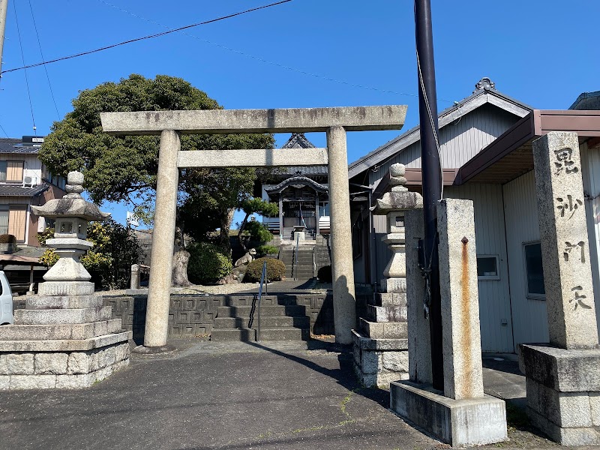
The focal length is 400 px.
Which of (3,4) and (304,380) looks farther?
(3,4)

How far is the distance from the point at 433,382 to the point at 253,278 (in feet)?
48.1

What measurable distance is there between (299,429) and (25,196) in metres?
25.2

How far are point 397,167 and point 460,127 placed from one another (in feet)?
16.9

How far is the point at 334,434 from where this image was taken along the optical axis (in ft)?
13.0

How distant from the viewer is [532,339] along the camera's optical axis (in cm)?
724

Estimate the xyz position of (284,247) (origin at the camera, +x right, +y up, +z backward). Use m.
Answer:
(-0.92, -1.32, -23.98)

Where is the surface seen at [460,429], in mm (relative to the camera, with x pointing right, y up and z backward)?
(1404, -1792, -3523)

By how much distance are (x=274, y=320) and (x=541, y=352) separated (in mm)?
6147

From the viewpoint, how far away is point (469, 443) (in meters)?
3.53

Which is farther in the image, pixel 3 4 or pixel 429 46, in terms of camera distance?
pixel 3 4

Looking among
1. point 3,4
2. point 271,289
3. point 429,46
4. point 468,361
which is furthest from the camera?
point 271,289

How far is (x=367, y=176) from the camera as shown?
1085cm

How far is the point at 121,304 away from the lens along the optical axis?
31.8ft

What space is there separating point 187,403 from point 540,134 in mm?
5588

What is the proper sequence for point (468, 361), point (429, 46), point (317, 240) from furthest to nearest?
point (317, 240) > point (429, 46) > point (468, 361)

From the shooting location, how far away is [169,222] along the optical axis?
820 centimetres

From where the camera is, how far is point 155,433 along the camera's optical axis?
408 centimetres

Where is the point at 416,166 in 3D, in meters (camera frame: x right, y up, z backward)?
(3.00, 1.51, -10.34)

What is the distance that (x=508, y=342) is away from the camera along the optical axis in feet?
25.9

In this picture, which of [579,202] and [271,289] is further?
[271,289]

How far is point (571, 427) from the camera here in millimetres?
3518

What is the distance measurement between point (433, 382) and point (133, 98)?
15391 mm
